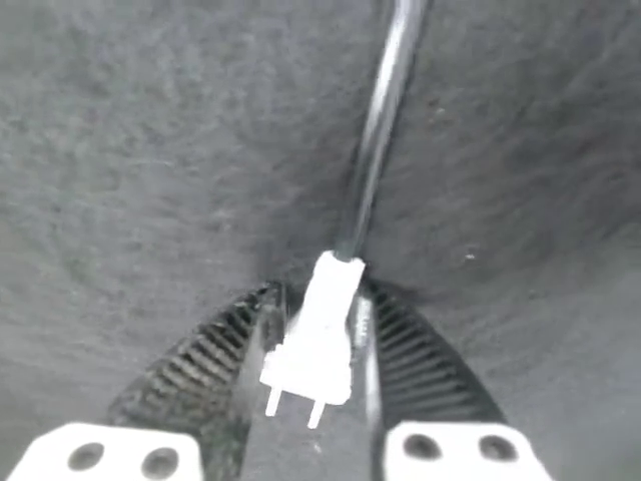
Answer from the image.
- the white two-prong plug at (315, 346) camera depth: 112 millimeters
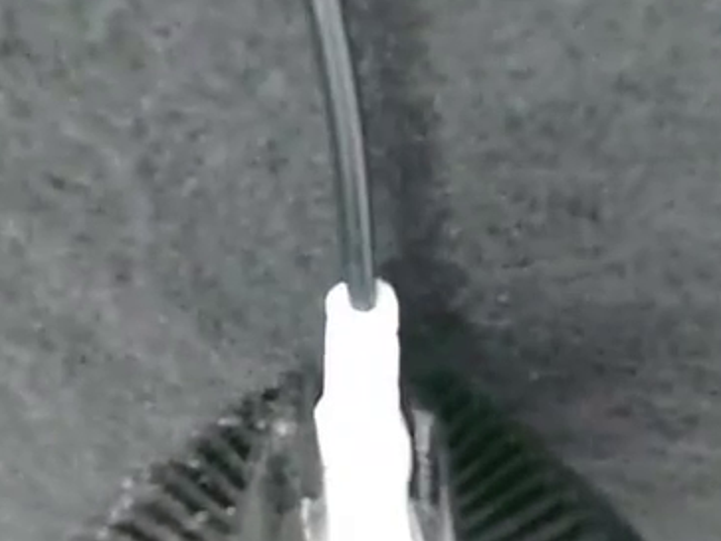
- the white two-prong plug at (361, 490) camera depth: 110 millimeters
